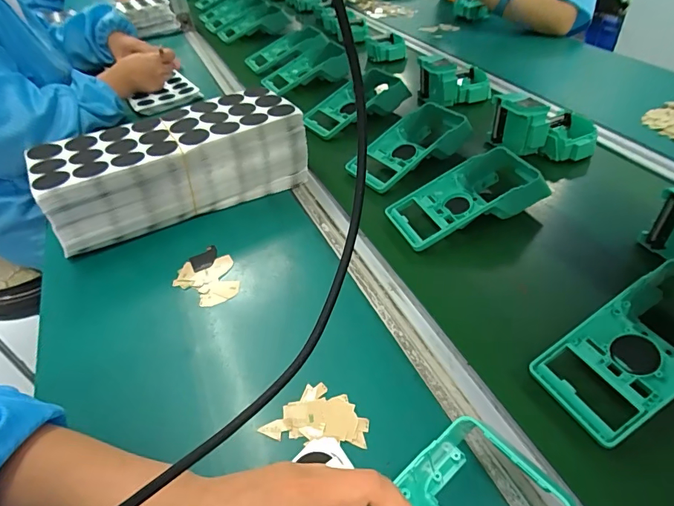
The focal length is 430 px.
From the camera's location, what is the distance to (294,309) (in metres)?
0.43

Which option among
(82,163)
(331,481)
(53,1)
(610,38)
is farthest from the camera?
(53,1)

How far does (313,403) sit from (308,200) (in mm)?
287

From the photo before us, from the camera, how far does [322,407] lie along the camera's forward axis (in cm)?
34.4

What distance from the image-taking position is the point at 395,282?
0.45 metres

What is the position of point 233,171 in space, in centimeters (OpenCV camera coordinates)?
(-12.8, -10.2, 53.5)

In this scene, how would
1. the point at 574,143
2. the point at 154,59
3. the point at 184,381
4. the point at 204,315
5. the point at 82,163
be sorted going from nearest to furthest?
the point at 184,381
the point at 204,315
the point at 82,163
the point at 574,143
the point at 154,59

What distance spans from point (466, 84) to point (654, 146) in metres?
0.31

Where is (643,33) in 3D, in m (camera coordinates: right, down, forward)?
(0.963, -0.692, 1.295)

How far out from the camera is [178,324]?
43.0 centimetres

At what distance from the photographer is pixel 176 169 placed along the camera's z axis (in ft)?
1.61

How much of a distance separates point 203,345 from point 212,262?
10.9 cm

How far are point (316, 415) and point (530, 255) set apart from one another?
11.76 inches

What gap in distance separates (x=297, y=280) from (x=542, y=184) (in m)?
0.30

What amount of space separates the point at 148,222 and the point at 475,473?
1.429ft

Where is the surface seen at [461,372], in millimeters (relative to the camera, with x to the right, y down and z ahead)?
(108, 104, 364)

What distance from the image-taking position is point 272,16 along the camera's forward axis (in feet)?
3.72

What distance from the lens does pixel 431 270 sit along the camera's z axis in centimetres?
46.9

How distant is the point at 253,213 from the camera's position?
559mm

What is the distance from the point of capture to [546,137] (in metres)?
0.57

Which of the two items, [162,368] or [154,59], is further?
[154,59]

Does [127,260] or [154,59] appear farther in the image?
[154,59]

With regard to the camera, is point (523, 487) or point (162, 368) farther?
point (162, 368)
